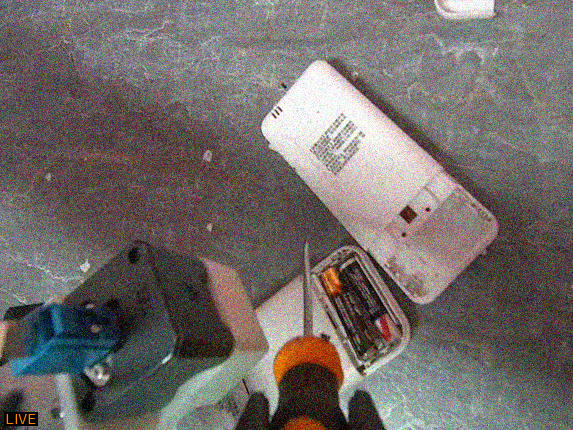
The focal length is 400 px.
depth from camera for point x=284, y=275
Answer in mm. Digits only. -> 230
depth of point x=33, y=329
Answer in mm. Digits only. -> 86
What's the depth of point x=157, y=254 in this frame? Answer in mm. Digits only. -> 104
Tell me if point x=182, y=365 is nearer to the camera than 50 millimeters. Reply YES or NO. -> NO
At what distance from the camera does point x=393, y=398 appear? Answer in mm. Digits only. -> 200
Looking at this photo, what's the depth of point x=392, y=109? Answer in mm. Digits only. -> 217
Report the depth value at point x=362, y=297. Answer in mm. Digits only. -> 200
